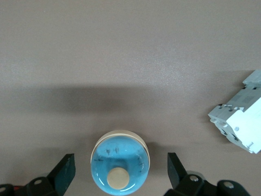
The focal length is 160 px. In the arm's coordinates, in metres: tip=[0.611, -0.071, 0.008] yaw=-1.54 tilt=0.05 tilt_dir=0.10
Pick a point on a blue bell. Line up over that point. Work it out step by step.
Blue bell: at (119, 162)
Where the gripper would land: (121, 156)
Gap right in the picture: about 0.000 m
Gap up in the picture: about 0.003 m
Picture right, in the arm's axes = (cos(yaw), sin(yaw)) = (cos(-1.54), sin(-1.54)) = (0.031, -1.000)
Picture up, in the arm's axes = (-sin(yaw), cos(yaw)) = (1.000, 0.031)
Move = gap right * picture right + gap up * picture up = 0.000 * (0.031, -1.000) + 0.003 * (1.000, 0.031) = (0.003, 0.000) m
Target = tip + move = (0.611, -0.071) + (0.003, 0.000) = (0.614, -0.071) m
Distance to move = sqrt(0.003^2 + 0.000^2) = 0.003 m
Lined up to begin with (within 0.02 m)? 0.003 < 0.02, so yes
